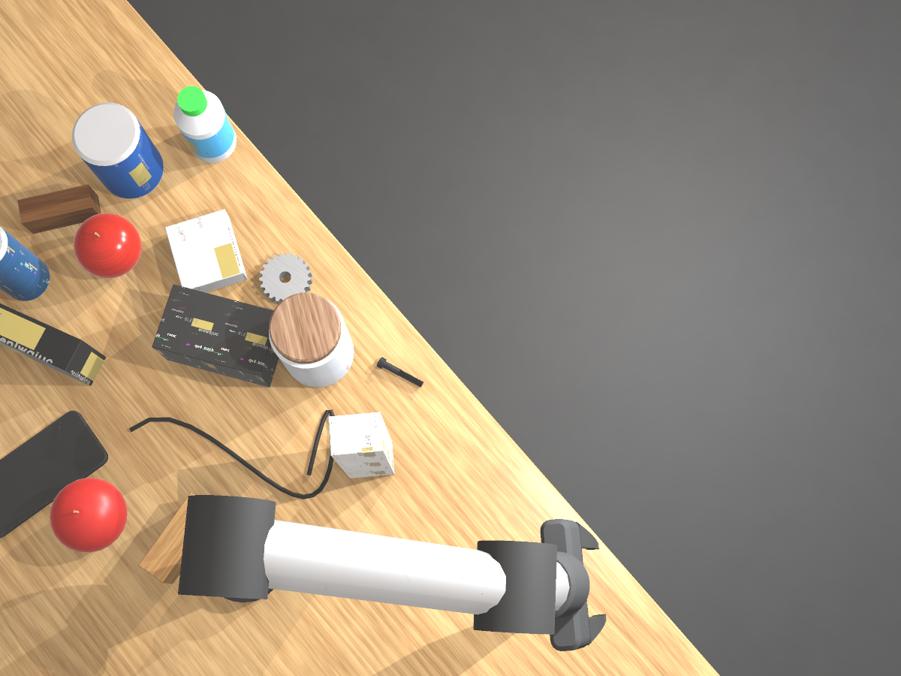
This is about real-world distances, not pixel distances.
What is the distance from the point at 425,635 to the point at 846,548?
3.364ft

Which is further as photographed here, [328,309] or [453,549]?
[328,309]

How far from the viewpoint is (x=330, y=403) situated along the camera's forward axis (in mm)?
1265

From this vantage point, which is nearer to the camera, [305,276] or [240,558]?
[240,558]

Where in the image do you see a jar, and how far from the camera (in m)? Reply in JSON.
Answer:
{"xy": [311, 339], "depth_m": 1.150}

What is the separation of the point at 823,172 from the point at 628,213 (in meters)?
0.374

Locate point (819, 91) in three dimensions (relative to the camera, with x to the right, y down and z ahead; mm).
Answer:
(700, -468, 2142)

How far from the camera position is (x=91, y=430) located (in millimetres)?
1257

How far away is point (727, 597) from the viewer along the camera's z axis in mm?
1928

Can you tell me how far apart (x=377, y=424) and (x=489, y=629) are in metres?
0.312

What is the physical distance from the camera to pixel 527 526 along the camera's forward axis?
48.55 inches

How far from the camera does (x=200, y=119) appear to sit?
124.2cm

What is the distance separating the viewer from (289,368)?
1.194m

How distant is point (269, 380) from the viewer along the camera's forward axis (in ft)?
4.121

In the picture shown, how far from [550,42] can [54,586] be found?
140.8 centimetres

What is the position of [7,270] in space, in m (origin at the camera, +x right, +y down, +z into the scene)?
(-0.469, -0.071, 1.197)

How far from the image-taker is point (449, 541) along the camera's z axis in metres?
1.230

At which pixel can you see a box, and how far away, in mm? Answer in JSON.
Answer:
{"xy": [206, 252], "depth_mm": 1278}

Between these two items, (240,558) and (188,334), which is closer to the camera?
(240,558)
